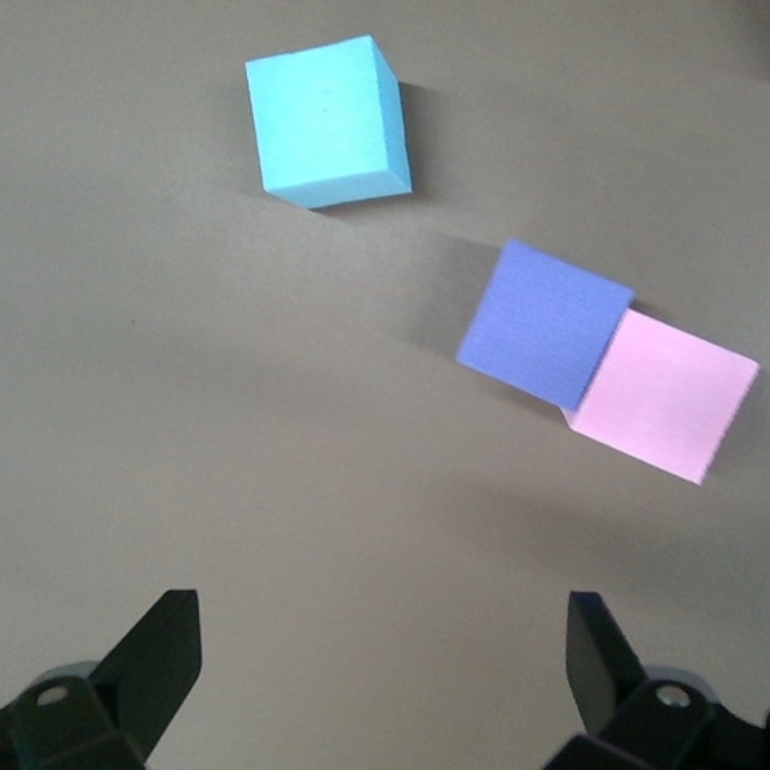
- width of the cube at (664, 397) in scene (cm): 6.1
